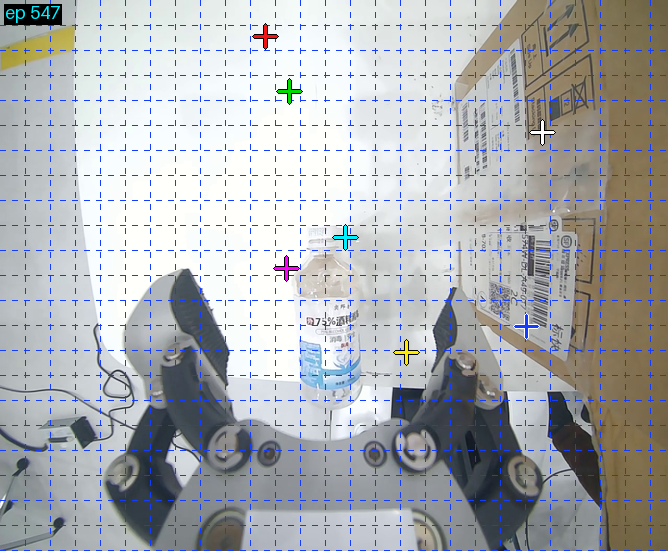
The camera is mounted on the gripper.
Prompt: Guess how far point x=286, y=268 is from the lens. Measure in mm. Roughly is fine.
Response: 284

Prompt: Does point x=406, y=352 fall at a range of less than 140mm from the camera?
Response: no

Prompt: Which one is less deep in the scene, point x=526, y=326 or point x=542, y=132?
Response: point x=542, y=132

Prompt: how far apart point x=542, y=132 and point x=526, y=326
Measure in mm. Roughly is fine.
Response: 121

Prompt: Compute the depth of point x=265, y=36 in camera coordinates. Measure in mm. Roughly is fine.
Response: 238

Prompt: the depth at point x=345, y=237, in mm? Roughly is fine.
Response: 274

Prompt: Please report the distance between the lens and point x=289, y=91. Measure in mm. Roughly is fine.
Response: 248

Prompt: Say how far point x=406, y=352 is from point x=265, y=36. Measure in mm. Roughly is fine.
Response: 374

